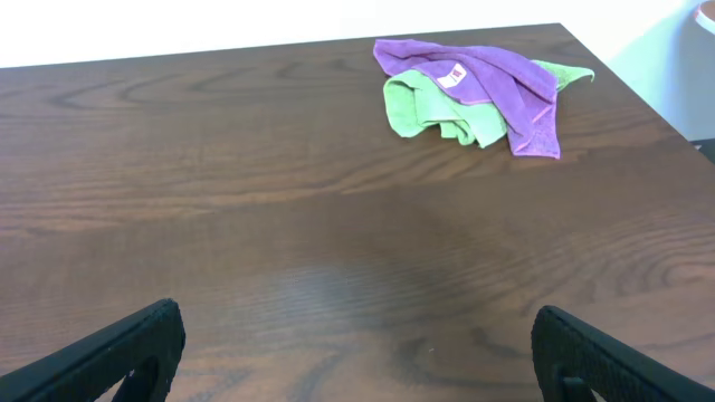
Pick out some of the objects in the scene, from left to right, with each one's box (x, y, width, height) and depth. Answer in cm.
- purple cloth: [374, 39, 186, 120], 48.4 cm
- light green cloth: [383, 60, 211, 87], 50.6 cm

